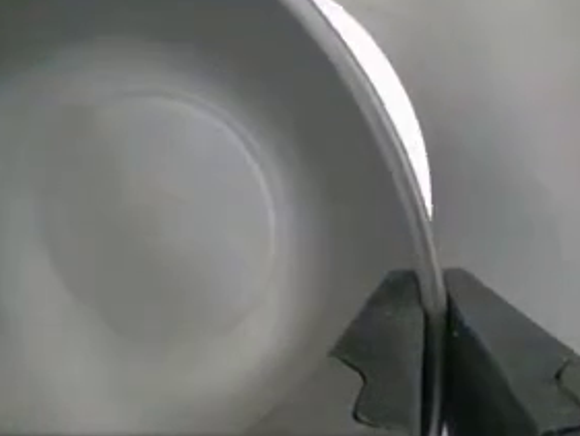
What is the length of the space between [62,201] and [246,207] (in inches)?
1.70

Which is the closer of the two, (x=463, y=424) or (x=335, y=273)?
(x=463, y=424)

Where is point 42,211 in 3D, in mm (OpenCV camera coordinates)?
(-57, -2, 162)

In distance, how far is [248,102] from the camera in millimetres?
142

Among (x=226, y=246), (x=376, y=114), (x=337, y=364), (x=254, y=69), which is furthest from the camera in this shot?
(x=226, y=246)

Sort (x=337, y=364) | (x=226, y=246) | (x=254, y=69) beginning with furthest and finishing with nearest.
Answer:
(x=226, y=246) > (x=254, y=69) > (x=337, y=364)

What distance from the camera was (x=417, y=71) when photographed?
0.845ft

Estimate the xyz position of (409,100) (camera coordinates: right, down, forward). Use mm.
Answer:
(47, -46, 259)

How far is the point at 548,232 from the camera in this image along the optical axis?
0.843ft

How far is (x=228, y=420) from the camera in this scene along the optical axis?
6.00 inches

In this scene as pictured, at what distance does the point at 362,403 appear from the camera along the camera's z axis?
0.064 m

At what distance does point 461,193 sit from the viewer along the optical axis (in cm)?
26.0

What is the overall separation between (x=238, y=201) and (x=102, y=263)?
0.036 meters

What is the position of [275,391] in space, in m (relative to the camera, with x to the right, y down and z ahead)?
(-0.003, 0.037, 0.147)

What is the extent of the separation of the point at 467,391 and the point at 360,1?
207 mm

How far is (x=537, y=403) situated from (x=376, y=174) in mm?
64

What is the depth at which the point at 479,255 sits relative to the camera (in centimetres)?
26.2

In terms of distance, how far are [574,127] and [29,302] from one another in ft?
0.654

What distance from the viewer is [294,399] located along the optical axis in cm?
6.6

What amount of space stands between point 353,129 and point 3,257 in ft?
0.303

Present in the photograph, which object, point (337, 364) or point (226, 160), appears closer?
point (337, 364)

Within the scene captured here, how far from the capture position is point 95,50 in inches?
5.84

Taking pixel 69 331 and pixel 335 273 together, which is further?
pixel 69 331
